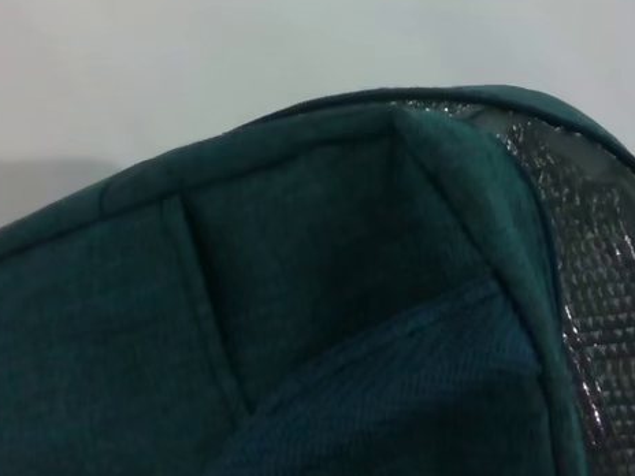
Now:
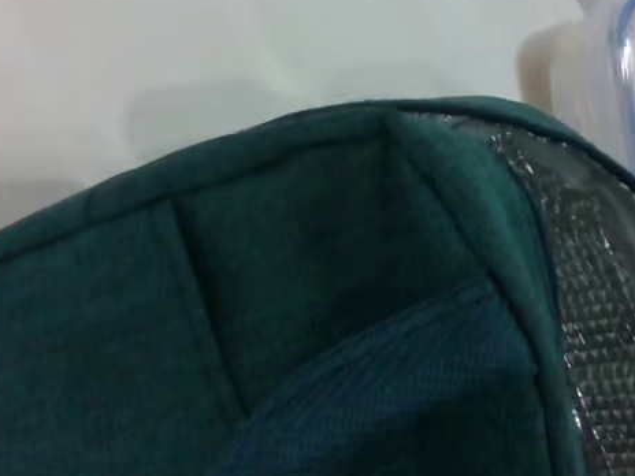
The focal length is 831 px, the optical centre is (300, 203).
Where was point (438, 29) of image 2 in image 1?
[527, 51]
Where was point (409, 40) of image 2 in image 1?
[497, 60]
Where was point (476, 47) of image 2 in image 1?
[565, 70]
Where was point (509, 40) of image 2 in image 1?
[600, 65]
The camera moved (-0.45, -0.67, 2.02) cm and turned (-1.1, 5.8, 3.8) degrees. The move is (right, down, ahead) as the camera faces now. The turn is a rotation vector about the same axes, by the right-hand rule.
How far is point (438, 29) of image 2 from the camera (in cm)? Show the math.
In image 1: (527, 51)
Lens distortion: small
Corrected for the turn = (527, 51) rotated by (1.1, -5.8, -3.8) degrees = (429, 26)
Disparity in x = 429 − 438 = -9 px, too small to triangulate
Depth by eye ≈ 62.4 cm
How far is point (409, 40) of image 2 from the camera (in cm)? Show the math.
In image 1: (497, 60)
Lens distortion: small
Corrected for the turn = (497, 60) rotated by (1.1, -5.8, -3.8) degrees = (400, 36)
Disparity in x = 400 − 409 = -9 px, too small to triangulate
Depth by eye ≈ 59.2 cm
